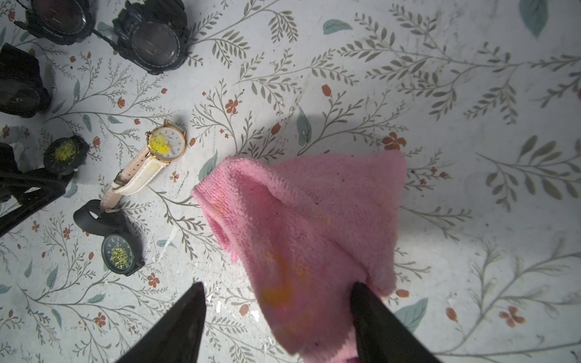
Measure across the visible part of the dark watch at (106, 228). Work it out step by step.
Real size ≈ 7.9 cm
Edge pixels: (87, 202), (136, 270)
Size in the image = √((136 - 87)² + (270 - 202)²) = 84 px
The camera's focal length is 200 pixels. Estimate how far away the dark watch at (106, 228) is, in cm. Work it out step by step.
Depth = focal length × real size / size in the image = 200 × 7.9 / 84 = 18.8 cm
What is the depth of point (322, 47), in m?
0.168
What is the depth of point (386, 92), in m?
0.154
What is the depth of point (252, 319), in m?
0.179
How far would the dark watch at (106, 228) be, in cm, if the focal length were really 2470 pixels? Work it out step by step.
Depth = focal length × real size / size in the image = 2470 × 7.9 / 84 = 232.3 cm
